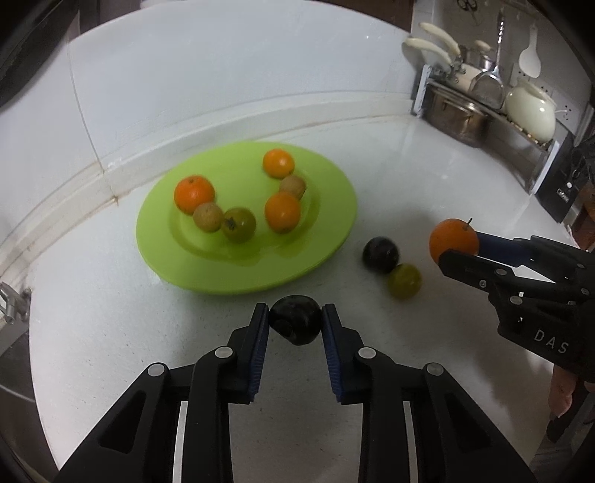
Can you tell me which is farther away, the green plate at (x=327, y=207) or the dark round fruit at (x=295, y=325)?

The green plate

